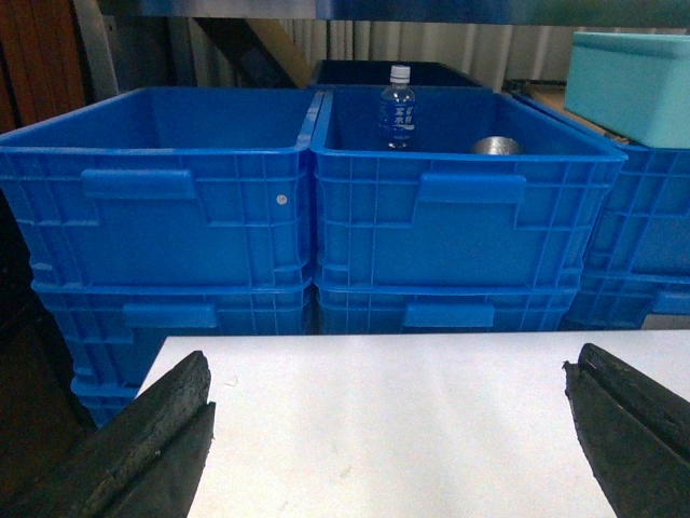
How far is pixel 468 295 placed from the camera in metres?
0.492

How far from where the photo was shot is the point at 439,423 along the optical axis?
0.399 m

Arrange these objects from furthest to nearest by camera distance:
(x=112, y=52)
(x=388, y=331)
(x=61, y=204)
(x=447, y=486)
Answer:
(x=112, y=52)
(x=388, y=331)
(x=61, y=204)
(x=447, y=486)

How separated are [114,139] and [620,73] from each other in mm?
664

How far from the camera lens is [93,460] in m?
0.069

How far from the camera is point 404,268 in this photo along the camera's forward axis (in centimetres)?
48.2

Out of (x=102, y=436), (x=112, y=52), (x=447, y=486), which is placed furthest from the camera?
(x=112, y=52)

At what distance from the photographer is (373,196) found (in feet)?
1.428

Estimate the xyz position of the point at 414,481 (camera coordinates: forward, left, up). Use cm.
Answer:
(34.7, -4.7, -17.0)

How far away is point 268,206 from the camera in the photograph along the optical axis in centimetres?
43.2

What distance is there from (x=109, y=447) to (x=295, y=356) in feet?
1.328

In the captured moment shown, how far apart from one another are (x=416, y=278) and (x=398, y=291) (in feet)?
0.083

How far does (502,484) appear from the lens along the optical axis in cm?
34.7

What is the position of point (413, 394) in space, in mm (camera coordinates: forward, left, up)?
(429, -56, -123)

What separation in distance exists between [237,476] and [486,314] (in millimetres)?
310

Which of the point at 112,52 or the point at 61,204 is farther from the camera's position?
the point at 112,52

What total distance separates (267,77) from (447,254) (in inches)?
36.56

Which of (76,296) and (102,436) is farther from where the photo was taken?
(76,296)

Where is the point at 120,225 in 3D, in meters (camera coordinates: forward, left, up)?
(0.438, 0.238, 0.045)

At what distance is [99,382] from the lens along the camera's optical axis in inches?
21.90

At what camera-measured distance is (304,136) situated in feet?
1.485

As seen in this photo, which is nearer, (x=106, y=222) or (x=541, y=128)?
(x=106, y=222)

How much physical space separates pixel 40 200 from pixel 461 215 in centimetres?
41.8
